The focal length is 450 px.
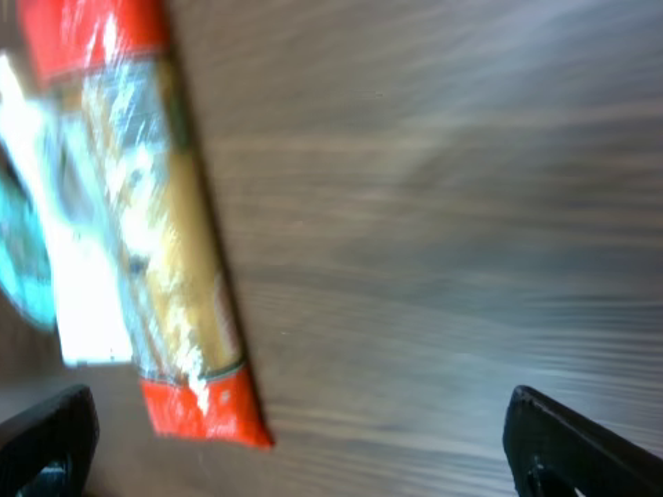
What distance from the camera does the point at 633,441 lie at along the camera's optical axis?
0.651 ft

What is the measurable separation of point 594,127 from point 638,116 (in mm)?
13

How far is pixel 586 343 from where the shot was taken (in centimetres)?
19.3

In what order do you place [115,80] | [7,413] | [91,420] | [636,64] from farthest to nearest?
[7,413] > [115,80] > [636,64] > [91,420]

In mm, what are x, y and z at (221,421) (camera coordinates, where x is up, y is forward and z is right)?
(-108, 275, -69)

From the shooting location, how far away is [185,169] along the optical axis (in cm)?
23.5

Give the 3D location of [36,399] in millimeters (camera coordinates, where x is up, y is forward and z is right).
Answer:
(-163, 457, -318)

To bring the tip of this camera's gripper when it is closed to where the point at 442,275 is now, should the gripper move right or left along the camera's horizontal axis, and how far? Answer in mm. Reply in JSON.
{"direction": "right", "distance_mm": 58}

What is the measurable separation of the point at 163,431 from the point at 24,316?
23.1 cm

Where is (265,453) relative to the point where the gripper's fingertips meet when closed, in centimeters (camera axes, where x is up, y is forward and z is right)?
(-11.0, 21.7, -3.9)

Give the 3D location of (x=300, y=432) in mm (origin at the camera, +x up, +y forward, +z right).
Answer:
(-119, 288, -21)

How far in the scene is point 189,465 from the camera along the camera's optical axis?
1.181 feet

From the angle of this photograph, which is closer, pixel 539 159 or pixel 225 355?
pixel 539 159

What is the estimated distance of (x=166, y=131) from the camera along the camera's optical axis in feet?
0.740

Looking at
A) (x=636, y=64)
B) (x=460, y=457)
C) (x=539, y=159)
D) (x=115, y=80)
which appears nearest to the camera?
(x=636, y=64)

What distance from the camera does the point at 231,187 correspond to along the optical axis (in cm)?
24.7

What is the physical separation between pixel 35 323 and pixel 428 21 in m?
0.423

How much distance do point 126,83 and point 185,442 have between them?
0.276 m

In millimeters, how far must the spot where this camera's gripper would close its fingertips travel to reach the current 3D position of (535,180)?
137

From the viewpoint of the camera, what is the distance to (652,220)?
0.169m

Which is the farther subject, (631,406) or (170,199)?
(170,199)

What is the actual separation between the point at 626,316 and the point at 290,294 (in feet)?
0.511

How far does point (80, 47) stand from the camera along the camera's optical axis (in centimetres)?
21.0

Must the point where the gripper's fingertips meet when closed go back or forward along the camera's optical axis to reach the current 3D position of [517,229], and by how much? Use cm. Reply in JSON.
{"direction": "forward", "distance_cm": 9.5}

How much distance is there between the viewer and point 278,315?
0.263 metres

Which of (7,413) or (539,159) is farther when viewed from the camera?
(7,413)

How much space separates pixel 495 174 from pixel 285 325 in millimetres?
143
